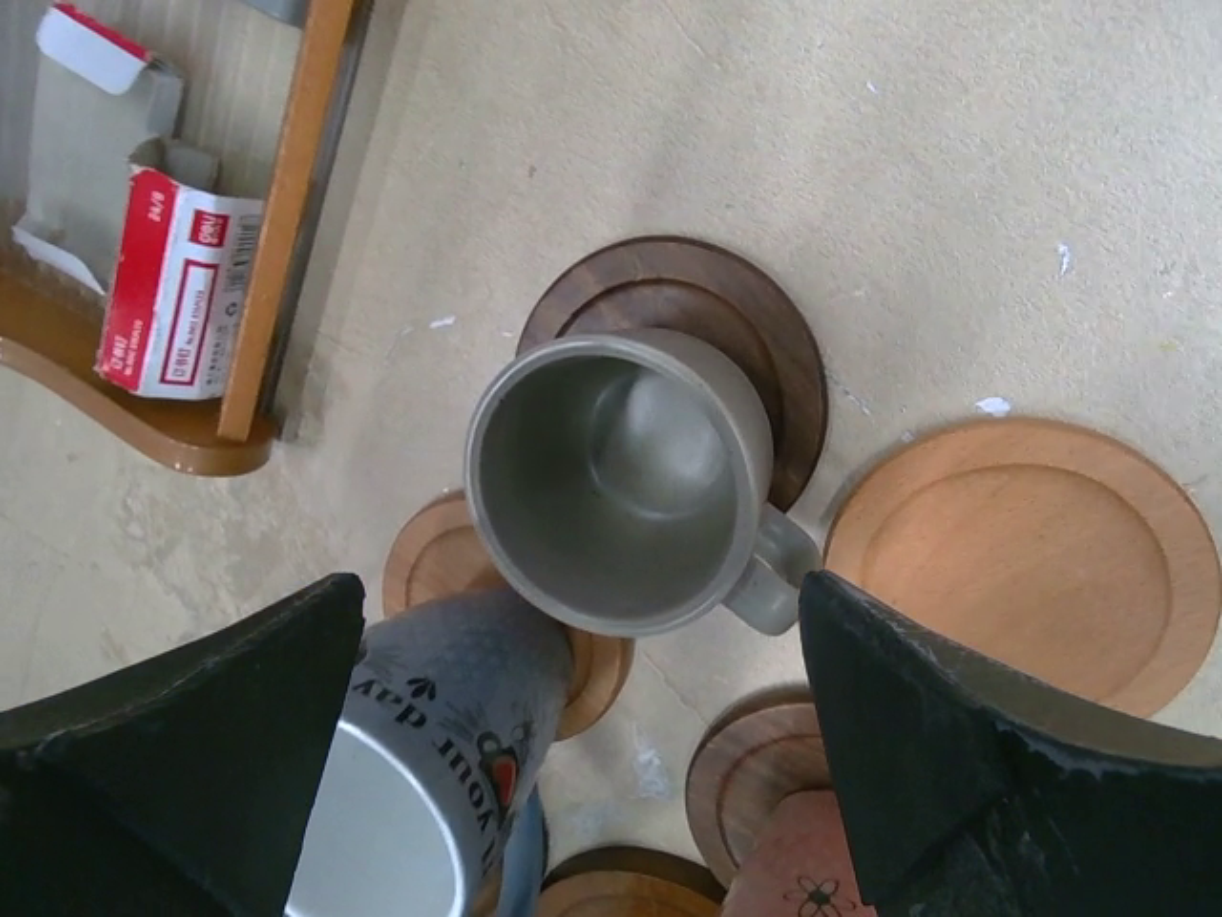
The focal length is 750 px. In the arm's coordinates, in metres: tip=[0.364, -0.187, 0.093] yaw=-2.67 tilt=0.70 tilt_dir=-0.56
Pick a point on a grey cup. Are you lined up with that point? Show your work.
Grey cup: at (461, 679)
Going straight down, the gripper lands at: (684, 500)
Offset right in the picture: about -0.035 m
Offset up in the picture: about -0.031 m
Picture right, in the arm's axes = (cos(yaw), sin(yaw)) = (cos(-2.67), sin(-2.67)) = (-0.891, -0.454)
Picture up, in the arm's axes = (-sin(yaw), cos(yaw)) = (0.454, -0.891)
Move = offset right * picture right + offset up * picture up = -0.035 * (-0.891, -0.454) + (-0.031) * (0.454, -0.891) = (0.017, 0.044) m
Goal = tip + move = (0.364, -0.187) + (0.017, 0.044) = (0.381, -0.143) m
Distance to move = sqrt(0.017^2 + 0.044^2) = 0.047 m
Lined up (within 0.02 m)? 0.047 >= 0.02, so no
